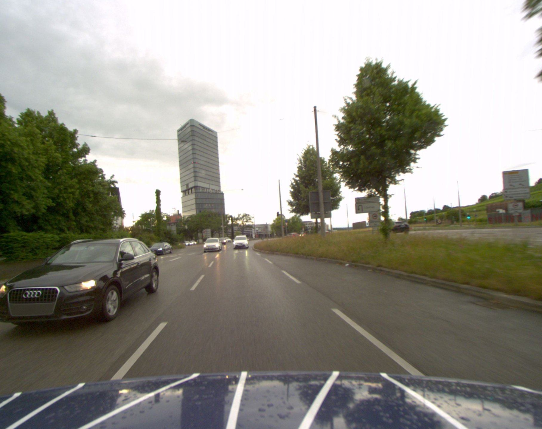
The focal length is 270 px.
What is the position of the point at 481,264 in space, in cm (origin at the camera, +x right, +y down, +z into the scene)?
(587, 144, 817)

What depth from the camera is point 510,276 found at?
6694mm

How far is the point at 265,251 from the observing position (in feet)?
75.2

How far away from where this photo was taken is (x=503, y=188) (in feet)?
96.4

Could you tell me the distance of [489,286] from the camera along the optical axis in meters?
6.74

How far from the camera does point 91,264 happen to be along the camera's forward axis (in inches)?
250

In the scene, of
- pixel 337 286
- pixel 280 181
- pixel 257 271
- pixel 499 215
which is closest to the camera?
pixel 337 286

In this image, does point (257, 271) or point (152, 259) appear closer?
point (152, 259)

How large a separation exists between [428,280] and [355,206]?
12.1 metres

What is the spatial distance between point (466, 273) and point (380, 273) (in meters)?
2.77

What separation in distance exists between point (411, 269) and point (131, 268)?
8365 mm

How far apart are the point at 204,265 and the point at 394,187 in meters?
11.7

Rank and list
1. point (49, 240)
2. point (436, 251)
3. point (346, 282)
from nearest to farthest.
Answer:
point (346, 282) → point (436, 251) → point (49, 240)

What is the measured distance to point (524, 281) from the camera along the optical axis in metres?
6.07

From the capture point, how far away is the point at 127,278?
215 inches

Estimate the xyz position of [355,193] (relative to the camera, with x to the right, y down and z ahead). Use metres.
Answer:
(4.60, -1.09, 15.77)

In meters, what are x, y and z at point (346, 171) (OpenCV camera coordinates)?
(3.90, -2.19, 15.08)

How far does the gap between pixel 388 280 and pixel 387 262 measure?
5.66 ft

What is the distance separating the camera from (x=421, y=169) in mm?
13488

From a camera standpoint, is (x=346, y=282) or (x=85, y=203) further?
(x=85, y=203)

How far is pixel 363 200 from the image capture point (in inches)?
793

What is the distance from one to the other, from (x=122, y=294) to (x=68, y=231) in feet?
69.7

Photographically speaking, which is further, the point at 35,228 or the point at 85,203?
the point at 85,203
